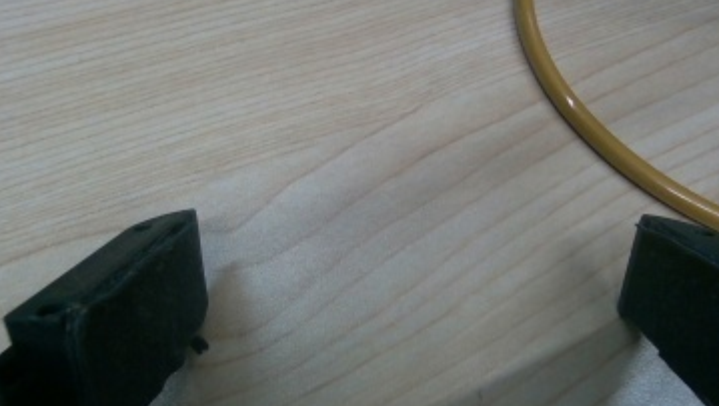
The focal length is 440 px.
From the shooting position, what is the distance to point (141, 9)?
11.8cm

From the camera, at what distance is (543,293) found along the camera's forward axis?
0.088 metres

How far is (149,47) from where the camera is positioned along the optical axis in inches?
4.42

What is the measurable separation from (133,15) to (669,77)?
0.473 ft

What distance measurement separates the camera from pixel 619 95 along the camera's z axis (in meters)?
0.111

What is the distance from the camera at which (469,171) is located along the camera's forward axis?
0.100 meters

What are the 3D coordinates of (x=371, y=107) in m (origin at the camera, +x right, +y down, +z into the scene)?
(0.003, -0.023, 0.107)

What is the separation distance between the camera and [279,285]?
0.286ft

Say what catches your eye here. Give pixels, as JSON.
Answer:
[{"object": "yellow ring", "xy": [591, 127]}]

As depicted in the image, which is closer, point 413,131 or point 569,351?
point 569,351

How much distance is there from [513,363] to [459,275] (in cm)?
2.0

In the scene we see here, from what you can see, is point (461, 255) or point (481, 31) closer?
point (461, 255)

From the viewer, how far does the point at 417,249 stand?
92mm

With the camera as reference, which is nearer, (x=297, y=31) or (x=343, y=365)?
(x=343, y=365)

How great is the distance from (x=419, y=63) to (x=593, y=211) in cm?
5.6

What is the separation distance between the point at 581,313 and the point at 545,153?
3.8cm

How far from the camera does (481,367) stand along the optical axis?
0.082 meters

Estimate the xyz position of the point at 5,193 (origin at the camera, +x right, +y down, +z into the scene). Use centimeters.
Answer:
(-7.3, -0.2, 9.2)
